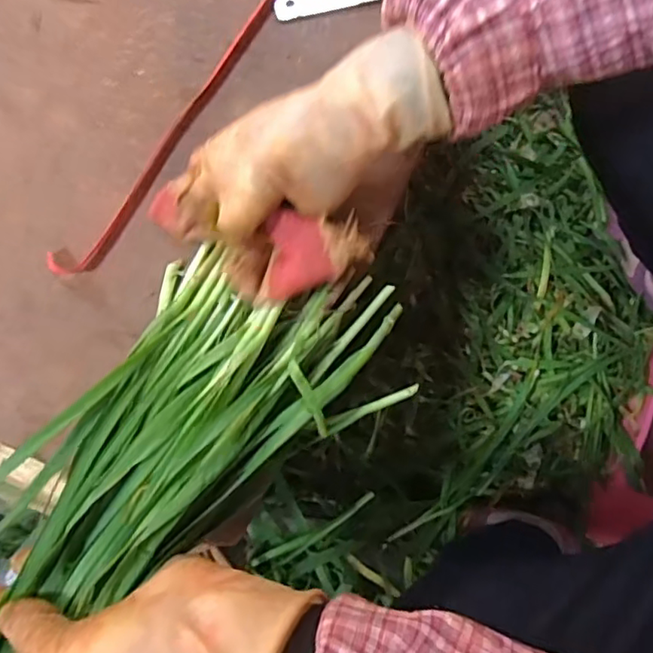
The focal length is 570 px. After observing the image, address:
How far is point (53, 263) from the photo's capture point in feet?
1.37

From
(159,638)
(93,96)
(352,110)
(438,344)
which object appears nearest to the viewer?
(159,638)

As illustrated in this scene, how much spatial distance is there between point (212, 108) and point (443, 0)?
0.20m

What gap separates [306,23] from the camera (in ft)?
1.43

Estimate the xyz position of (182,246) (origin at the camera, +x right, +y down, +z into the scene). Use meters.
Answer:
(-0.101, -0.058, 0.415)

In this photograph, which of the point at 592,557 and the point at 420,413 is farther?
the point at 420,413

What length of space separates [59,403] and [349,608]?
24.2cm

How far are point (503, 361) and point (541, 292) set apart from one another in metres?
0.09

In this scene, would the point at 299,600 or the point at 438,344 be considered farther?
the point at 438,344

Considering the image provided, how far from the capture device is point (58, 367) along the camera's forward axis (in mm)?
415

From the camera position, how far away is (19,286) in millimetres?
423

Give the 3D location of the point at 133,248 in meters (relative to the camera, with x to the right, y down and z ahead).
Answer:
(-0.135, -0.057, 0.419)

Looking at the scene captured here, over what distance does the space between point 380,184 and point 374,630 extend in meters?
0.29

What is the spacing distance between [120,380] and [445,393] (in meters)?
0.38

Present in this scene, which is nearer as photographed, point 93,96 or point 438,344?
point 93,96

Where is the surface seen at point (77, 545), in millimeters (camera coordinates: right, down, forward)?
(-134, 118, 341)

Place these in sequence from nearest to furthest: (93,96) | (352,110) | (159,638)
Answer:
(159,638), (352,110), (93,96)

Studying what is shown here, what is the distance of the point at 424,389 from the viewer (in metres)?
0.63

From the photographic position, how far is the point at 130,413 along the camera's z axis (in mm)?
352

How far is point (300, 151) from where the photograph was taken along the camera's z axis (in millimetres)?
332

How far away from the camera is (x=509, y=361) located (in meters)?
0.63

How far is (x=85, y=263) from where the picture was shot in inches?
16.53

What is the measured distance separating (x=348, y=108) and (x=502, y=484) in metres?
0.51
